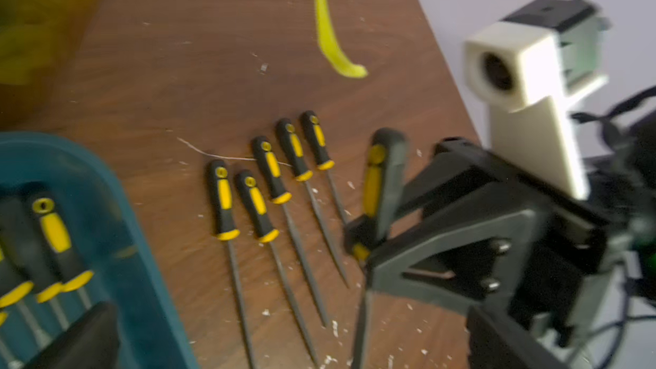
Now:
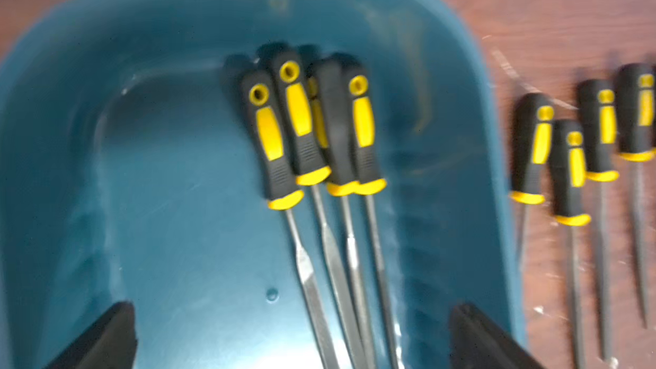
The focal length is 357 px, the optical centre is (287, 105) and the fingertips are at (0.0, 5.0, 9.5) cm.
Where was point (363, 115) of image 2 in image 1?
[54, 227]
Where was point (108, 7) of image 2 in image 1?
out of view
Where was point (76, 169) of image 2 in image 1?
out of view
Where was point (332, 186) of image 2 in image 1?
[37, 295]
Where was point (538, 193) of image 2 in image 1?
[233, 229]
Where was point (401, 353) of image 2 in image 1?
out of view
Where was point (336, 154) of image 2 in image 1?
[32, 268]
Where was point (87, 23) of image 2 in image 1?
out of view
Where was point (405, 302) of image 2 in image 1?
[137, 362]
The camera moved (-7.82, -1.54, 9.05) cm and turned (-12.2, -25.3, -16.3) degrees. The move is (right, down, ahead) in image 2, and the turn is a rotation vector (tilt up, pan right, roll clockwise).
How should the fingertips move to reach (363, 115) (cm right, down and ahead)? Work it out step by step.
In image 1: (54, 227)
Lens distortion: small
Corrected for the turn = (54, 227) rotated by (12.2, 25.3, 16.3) degrees = (231, 98)
Disparity in x = 231 - 363 = -132 px
Pixels from centre = 231 - 287 = -56 px
Depth = (focal length · move right - pixels from centre · move ahead) / disparity = (357 · (-7.82) - (-56) · 9.05) / (-132) = (-2791.74 - (-506.8)) / (-132) = -2284.94 / (-132) = 17.3 cm
Right of the camera = (x - centre x) · depth / focal length = (363 - 287) · 17.3 / 357 = 3.7 cm
Down from the camera = (y - centre y) · depth / focal length = (115 - 105) · 17.3 / 357 = 0.5 cm
From the fingertips = (right, down, depth) - fingertips = (3.7, 0.5, 17.3) - (0.0, 5.0, 9.5) = (3.7, -4.5, 7.8) cm
Between the fingers? no
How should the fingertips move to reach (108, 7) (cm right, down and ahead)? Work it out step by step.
In image 1: out of view, so can't triangulate
Depth ≈ 10.0 cm
Right of the camera = (x - centre x) · depth / focal length = (108 - 287) · 10.0 / 357 = -5.0 cm
Down from the camera = (y - centre y) · depth / focal length = (7 - 105) · 10.0 / 357 = -2.7 cm
From the fingertips = (right, down, depth) - fingertips = (-5.0, -2.7, 10.0) - (0.0, 5.0, 9.5) = (-5.0, -7.7, 0.5) cm
Between the fingers? no
